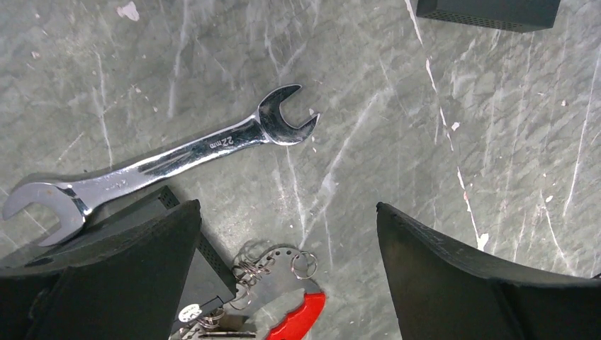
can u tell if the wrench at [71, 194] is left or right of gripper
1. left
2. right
1. left
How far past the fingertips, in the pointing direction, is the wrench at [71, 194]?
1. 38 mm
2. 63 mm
1. 38 mm
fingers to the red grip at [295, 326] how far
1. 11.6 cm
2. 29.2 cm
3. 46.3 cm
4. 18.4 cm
4. 18.4 cm
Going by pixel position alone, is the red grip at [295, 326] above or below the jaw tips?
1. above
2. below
2. below
